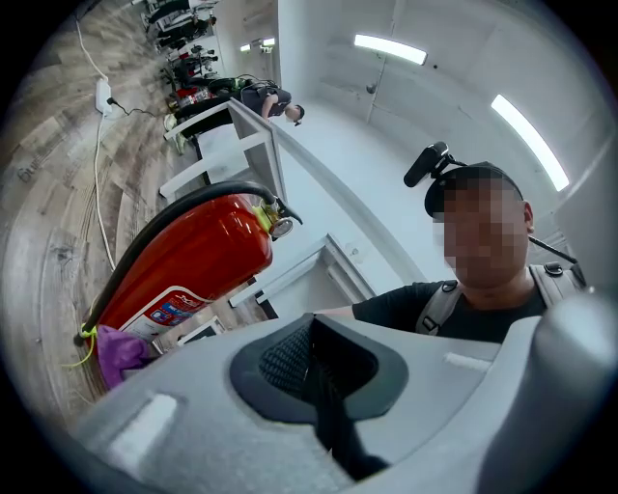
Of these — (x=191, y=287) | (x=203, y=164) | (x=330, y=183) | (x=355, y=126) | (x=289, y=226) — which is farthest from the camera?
(x=355, y=126)

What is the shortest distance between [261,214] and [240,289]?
3.304 feet

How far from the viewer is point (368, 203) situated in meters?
1.50

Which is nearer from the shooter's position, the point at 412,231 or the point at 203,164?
the point at 203,164

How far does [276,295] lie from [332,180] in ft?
4.71

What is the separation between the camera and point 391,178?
1667mm

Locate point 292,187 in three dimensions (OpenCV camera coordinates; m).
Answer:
(-0.228, -0.692, 1.690)

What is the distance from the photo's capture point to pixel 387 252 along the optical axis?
1424 mm

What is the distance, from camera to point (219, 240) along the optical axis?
0.14 meters

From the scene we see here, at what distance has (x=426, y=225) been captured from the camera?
1.45 meters

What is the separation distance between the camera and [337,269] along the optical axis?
0.89 metres

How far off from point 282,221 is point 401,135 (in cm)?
286.8

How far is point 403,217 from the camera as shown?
146.3 centimetres

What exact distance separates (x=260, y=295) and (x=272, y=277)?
55.1cm

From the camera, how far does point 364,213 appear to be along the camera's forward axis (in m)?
1.53

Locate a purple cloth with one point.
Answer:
(118, 352)

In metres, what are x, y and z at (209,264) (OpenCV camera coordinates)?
(-0.109, 0.022, 0.137)
